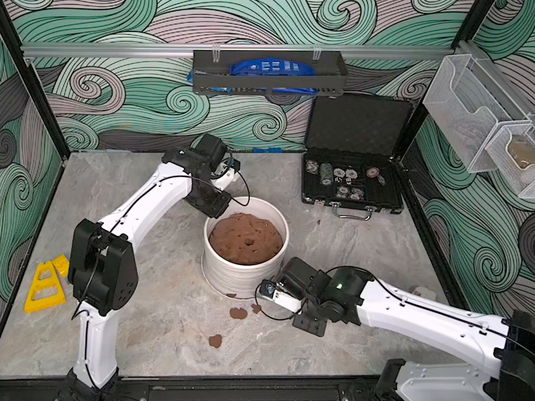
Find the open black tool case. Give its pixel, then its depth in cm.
(349, 166), 118.5 cm
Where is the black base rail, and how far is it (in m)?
(289, 397), 0.765 m
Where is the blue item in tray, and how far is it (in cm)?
(255, 66), 94.4 cm
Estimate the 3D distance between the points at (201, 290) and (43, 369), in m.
0.394
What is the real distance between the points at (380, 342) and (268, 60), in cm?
76.0
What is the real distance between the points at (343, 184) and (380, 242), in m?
0.212
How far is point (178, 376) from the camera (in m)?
0.790
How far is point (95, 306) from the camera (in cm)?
55.6
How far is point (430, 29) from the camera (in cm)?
94.6
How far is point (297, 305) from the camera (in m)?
0.723
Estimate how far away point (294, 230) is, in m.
1.036
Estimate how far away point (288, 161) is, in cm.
121.6
